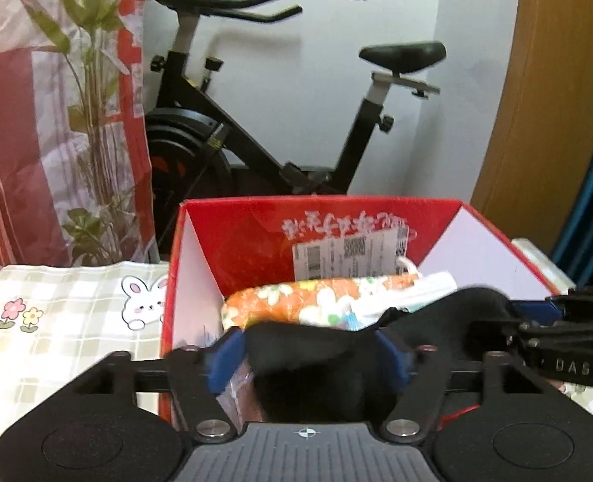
Which one is more in the foreground, the exercise bike near 243,139 or the surface at 425,54?
surface at 425,54

Compare the depth of the open red box near 236,232 and the surface at 188,188. Which is farther?
surface at 188,188

Which is closer to where the photo was taken from, the surface at 240,276 or the surface at 223,47?
surface at 240,276

What is the depth value of the surface at 357,103 (cm)? Number only.
110.8

What's the depth to the surface at 420,183 (cm)? Number only.
110.9

The surface at 256,179 — depth (cm)? Number only.
100.7

Measure the straight-line distance from the exercise bike near 243,139 to the open red box near 236,232. [cm] Number only.
69.7

What distance is there between the surface at 188,188 and the surface at 240,276 (cm)? Number only.
73.4

